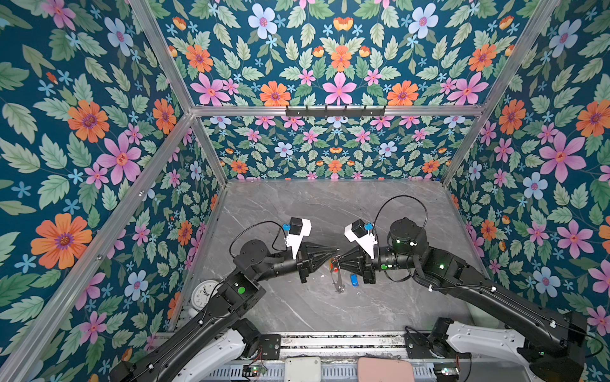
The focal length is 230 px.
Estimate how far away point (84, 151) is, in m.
0.555
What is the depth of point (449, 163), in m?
1.187
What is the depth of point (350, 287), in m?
0.884
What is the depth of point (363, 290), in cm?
87.7
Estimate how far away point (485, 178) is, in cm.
97.8
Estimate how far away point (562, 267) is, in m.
0.673
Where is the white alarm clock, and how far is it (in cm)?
(205, 290), 83.6 cm
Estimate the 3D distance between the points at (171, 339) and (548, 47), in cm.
124.1
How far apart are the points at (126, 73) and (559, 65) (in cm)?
124.8
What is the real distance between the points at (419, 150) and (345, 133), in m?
0.374
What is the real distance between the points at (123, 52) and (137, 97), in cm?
11.5
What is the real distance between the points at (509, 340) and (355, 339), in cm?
43.3
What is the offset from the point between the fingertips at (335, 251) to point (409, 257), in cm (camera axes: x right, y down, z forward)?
15.5, -0.1, -7.5
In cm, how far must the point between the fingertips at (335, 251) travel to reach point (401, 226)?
17.3
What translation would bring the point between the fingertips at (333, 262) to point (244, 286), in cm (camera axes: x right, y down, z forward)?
-20.4, 3.2, -8.3
